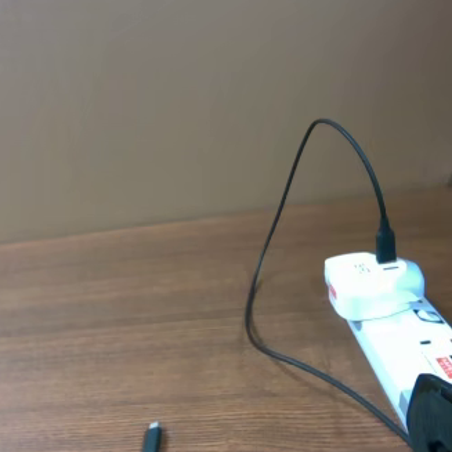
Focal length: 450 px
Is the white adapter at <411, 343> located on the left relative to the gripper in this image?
No.

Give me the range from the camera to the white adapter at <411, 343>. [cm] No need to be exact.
Around 32 cm.

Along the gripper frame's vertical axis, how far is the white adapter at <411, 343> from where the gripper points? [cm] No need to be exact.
13 cm down.

